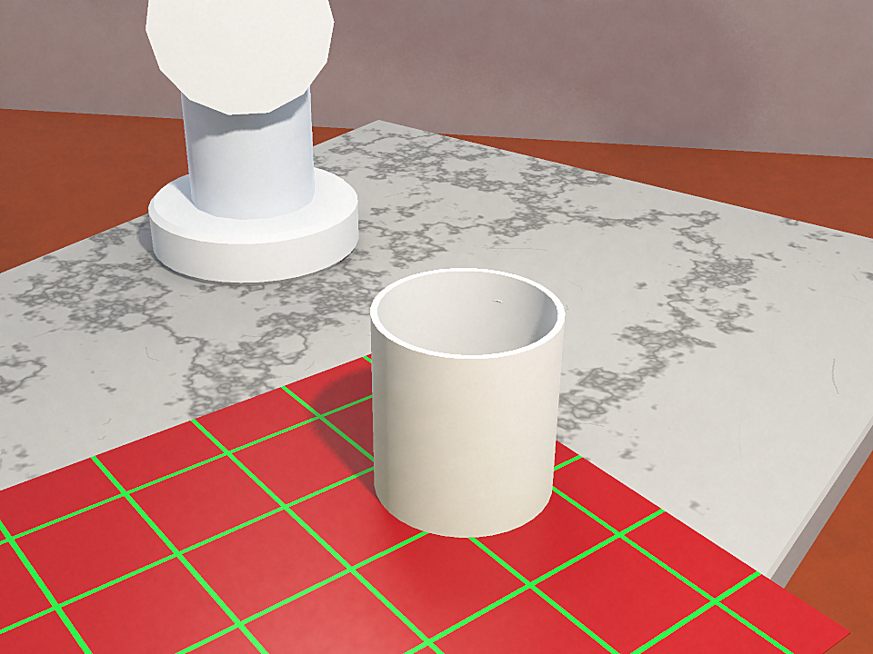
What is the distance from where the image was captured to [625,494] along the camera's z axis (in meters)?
0.520

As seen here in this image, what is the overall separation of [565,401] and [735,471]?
0.325ft

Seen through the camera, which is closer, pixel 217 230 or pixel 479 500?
pixel 479 500

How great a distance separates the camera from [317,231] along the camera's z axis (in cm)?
71.0

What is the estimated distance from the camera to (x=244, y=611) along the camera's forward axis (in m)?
0.450

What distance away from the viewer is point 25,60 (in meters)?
3.868

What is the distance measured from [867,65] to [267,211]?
3191 mm

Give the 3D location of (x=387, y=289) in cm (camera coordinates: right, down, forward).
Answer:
(-2.2, -1.7, 50.2)

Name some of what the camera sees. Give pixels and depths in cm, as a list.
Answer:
- mug (465, 410): 45.9 cm

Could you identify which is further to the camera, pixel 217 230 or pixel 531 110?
pixel 531 110

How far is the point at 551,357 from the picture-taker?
469 millimetres

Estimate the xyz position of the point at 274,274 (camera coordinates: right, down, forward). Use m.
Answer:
(-0.104, -0.033, 0.706)

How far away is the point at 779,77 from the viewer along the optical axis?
3.514m

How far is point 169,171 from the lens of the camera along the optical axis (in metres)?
3.434

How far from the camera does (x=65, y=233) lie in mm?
3008

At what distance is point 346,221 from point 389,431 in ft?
0.903

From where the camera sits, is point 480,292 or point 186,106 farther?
point 186,106

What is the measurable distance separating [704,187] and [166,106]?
6.113 feet
